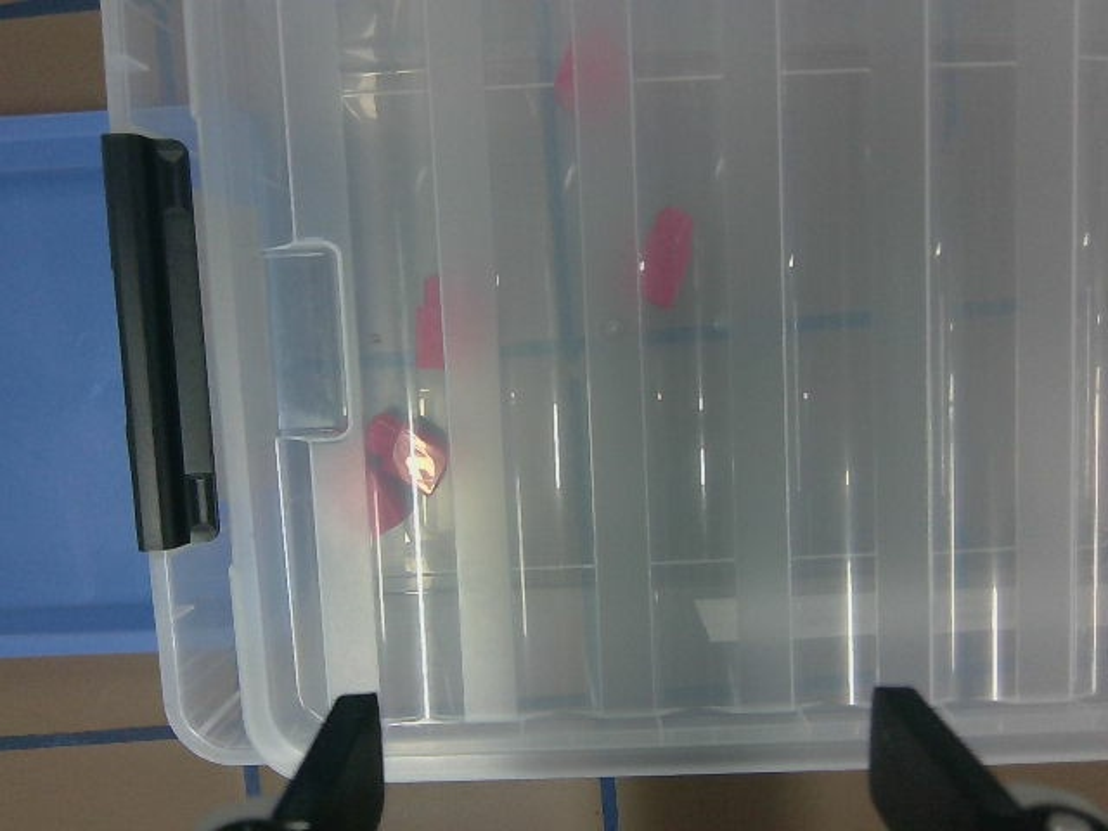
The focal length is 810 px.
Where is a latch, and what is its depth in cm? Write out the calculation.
Position in the image: (161, 347)
Edges: (143, 136), (178, 548)
Size in the image = √((178 - 143)² + (548 - 136)²) = 413 px
Real size ≈ 17.0 cm
Distance = focal length × real size / size in the image = 810 × 17.0 / 413 = 33.3 cm
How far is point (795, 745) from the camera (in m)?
0.291
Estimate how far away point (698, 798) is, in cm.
51.6
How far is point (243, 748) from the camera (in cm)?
34.2
